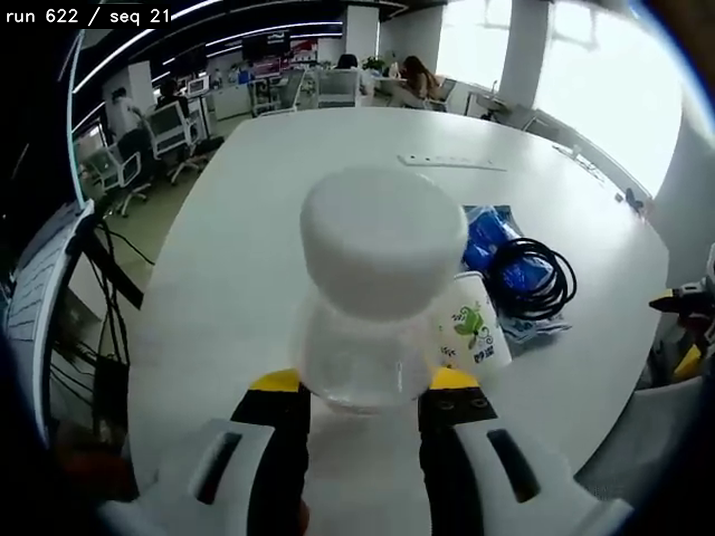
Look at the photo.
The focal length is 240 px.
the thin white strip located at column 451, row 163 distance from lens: 468 mm
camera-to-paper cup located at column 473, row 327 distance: 152 mm
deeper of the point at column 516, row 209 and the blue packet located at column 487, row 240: the point at column 516, row 209
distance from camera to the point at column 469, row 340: 150 mm
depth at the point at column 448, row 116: 851 mm
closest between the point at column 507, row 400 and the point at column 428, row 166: the point at column 507, row 400
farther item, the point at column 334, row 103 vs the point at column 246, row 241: the point at column 334, row 103
